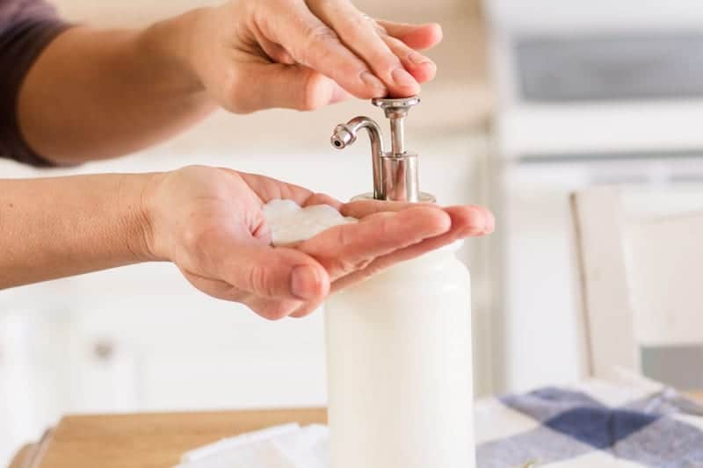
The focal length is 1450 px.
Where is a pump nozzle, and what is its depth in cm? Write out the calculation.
Pixel: (392, 162)
Edge pixels: (372, 101), (406, 200)
Apparent size = √((406 - 372)² + (200 - 101)²) = 105 px
Physical size ≈ 5.2 cm
Depth = focal length × physical size / apparent size = 1450 × 5.2 / 105 = 71.8 cm
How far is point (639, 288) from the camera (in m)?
0.936
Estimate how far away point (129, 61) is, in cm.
96.2
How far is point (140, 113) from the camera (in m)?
0.984
